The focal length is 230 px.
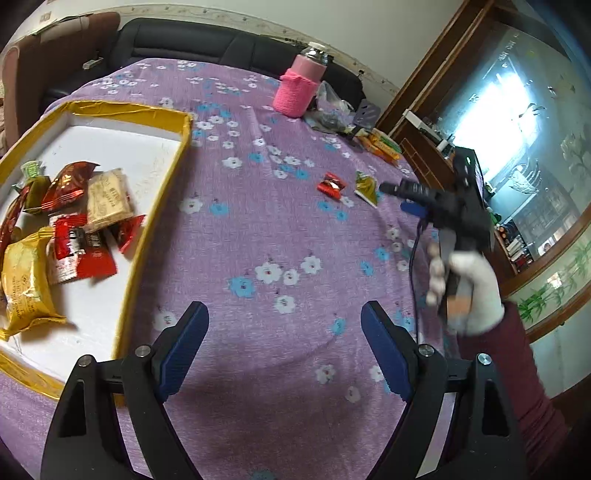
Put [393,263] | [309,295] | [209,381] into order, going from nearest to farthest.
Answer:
[209,381] → [309,295] → [393,263]

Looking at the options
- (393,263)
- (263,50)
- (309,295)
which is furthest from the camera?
(263,50)

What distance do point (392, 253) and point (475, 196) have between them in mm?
160

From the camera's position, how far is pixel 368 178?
37.2cm

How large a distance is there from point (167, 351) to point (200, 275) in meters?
0.114

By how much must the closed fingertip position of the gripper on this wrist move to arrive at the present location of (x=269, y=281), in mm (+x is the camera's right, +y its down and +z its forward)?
(-13, 1, 76)

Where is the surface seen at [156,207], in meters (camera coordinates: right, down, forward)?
(-0.096, -0.026, 0.151)

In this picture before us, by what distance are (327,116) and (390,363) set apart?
1.742 feet

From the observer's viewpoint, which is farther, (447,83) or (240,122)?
(447,83)

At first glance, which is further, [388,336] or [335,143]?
[335,143]

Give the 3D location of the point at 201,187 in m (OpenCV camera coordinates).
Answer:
(-0.092, -0.061, 0.237)

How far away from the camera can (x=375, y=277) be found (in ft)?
0.894

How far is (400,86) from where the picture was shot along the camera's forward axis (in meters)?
1.432

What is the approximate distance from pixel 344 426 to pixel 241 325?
132 millimetres

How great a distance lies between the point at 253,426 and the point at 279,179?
28.3 cm

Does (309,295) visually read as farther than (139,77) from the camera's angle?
No

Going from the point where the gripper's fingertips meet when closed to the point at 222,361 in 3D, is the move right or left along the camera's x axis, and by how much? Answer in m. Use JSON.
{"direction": "left", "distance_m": 0.045}

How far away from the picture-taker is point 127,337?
0.110 m

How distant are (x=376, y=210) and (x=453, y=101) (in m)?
1.500

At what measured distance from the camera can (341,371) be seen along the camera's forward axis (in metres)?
0.180

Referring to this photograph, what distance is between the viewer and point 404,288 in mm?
281

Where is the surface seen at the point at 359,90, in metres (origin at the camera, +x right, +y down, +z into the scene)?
(0.541, -1.093, 1.313)

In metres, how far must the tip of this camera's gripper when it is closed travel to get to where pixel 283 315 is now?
0.068

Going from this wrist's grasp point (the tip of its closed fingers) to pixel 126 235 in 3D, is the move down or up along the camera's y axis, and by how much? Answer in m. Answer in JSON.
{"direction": "up", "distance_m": 0.040}

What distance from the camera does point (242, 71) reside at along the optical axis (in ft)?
1.716

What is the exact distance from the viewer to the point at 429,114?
1132 millimetres

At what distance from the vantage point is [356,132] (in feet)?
1.658
